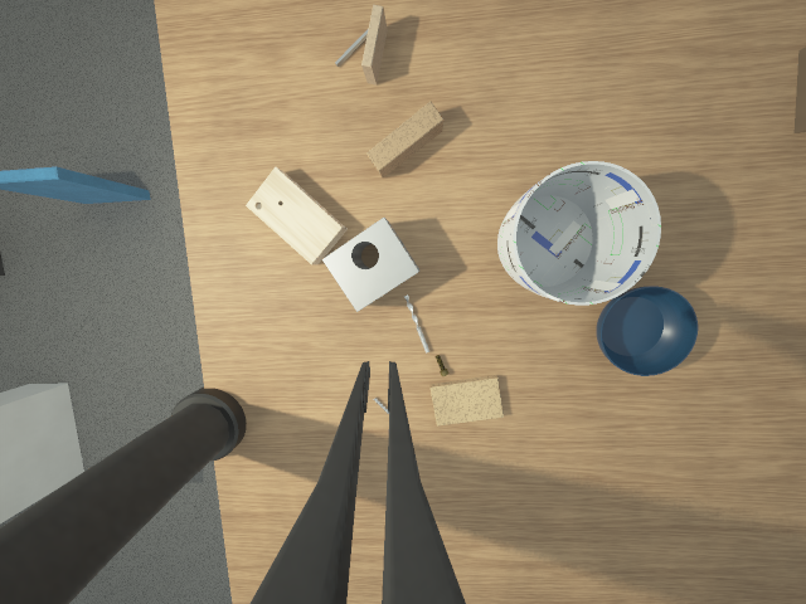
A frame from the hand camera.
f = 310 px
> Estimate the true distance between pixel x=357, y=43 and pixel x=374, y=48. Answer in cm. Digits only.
4
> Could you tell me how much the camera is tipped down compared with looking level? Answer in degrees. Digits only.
81
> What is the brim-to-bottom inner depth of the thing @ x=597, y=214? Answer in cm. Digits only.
9
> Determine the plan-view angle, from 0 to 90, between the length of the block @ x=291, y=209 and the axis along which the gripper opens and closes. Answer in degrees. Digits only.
42
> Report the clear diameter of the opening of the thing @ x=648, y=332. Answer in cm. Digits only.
9
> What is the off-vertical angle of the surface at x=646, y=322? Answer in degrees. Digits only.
90
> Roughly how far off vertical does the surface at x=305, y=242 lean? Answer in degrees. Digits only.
90
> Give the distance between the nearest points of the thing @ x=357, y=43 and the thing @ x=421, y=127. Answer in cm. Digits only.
10
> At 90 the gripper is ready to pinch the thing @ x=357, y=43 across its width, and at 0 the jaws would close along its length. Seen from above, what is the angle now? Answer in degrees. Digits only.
40
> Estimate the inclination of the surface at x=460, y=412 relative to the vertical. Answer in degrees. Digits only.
90
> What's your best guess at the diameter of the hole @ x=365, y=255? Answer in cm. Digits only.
3
